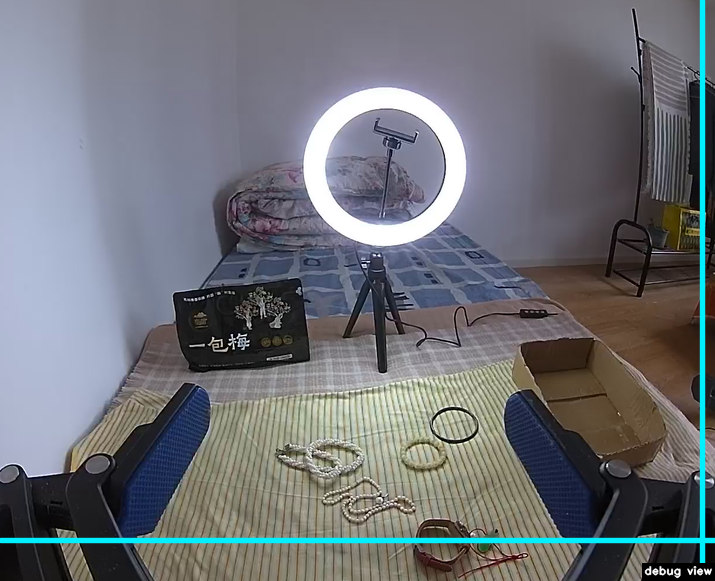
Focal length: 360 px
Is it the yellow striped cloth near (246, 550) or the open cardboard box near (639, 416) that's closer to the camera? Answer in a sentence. I'd say the yellow striped cloth.
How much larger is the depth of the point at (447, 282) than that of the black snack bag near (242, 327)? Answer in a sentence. The point at (447, 282) is farther by 42.5 cm.
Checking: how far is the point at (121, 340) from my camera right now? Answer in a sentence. The depth is 58.1 cm.
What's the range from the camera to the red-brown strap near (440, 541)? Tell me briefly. 31.2 cm from the camera.
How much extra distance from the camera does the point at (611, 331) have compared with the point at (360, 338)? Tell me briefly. 57.1 cm more distance.
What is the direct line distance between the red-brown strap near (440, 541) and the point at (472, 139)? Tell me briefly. Close to 184.5 cm.
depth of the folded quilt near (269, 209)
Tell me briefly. About 128.0 cm from the camera.
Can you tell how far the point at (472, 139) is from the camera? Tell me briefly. Looks like 172.7 cm.
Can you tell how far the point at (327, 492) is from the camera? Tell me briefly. Approximately 38.4 cm.
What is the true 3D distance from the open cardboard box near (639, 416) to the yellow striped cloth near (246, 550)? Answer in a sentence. It's about 55.4 cm.
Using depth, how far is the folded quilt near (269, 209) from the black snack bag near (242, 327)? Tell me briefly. Roughly 76.7 cm.
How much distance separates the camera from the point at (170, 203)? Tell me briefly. Estimated at 85.0 cm.
